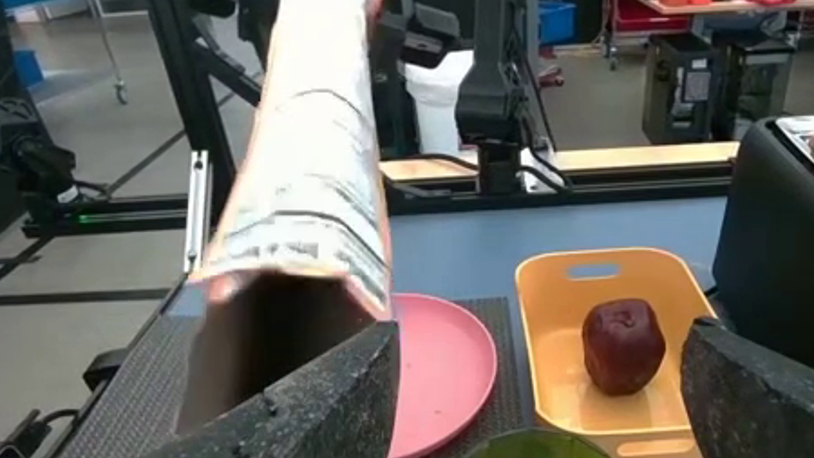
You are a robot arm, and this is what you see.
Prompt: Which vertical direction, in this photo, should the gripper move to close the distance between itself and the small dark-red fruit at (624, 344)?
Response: down

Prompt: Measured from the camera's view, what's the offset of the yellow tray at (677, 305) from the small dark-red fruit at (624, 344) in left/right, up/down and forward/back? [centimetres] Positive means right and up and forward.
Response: (6.1, 2.2, 6.7)

